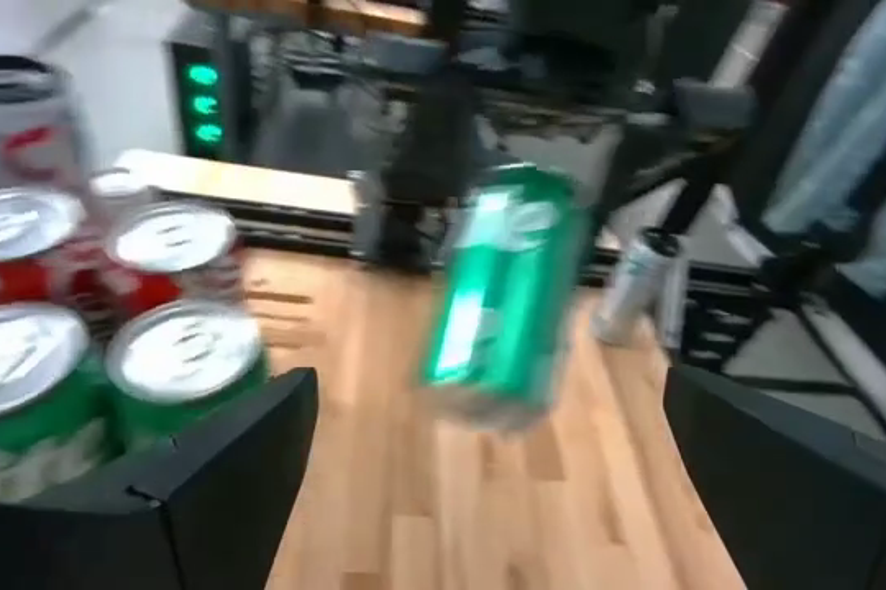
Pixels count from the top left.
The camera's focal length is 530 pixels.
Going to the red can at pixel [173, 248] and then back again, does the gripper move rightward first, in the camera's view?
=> no
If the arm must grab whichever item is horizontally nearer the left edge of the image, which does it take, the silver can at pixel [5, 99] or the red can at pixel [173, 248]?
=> the silver can
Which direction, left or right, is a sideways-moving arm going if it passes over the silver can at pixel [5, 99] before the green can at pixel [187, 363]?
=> right
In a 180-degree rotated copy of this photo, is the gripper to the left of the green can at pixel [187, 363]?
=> yes
